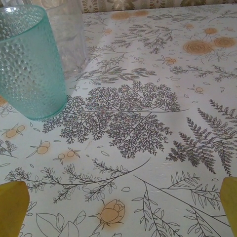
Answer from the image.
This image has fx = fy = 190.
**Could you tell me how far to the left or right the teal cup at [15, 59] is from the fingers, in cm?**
Roughly 8.3 cm to the left for the teal cup at [15, 59].

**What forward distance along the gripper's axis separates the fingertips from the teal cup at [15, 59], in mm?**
83 mm or so.

